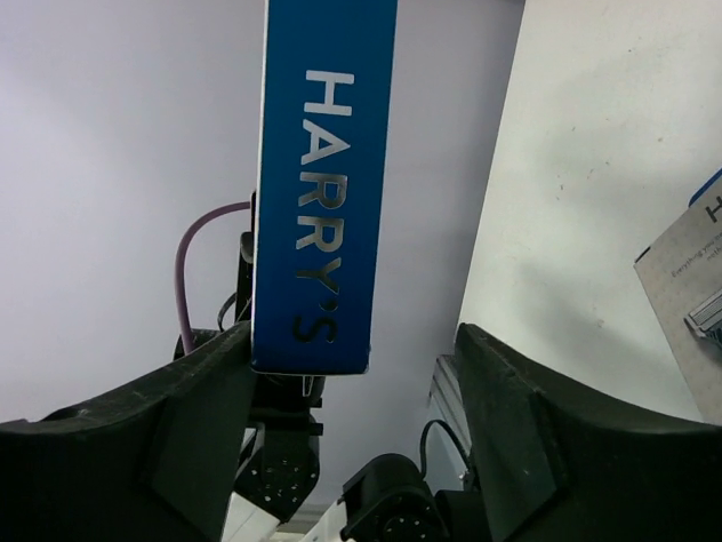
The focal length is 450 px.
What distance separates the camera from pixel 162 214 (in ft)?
1.958

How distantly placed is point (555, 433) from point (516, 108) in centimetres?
51.7

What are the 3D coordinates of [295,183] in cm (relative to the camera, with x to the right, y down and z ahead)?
(-1.7, -2.2, 11.6)

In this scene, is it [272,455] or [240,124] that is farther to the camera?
[240,124]

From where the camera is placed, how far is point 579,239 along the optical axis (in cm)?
36.4

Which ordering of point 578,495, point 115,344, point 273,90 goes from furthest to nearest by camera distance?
point 115,344, point 273,90, point 578,495

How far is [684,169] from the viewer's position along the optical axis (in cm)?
26.6

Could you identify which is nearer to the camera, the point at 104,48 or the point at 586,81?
the point at 586,81

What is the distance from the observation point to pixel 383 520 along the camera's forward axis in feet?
1.209

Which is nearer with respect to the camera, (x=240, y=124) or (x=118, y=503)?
(x=118, y=503)

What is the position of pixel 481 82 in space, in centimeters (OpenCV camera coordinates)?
(16.0, -25.0, 59.5)

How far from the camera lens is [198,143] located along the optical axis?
578 mm

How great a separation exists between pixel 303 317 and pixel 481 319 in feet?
1.516

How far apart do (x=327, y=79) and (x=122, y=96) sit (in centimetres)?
55.6

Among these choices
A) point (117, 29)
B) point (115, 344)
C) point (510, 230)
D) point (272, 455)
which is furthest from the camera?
point (115, 344)

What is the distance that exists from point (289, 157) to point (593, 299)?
0.300 metres

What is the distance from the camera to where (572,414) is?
0.072 metres

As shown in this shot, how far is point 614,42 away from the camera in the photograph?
0.349 meters

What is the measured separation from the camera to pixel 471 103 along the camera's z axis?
0.600 m

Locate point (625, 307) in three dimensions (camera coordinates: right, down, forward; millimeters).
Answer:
(178, 24, 302)

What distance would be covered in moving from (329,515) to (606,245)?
0.329 meters

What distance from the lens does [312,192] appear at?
0.116 metres

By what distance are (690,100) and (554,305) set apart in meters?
0.182
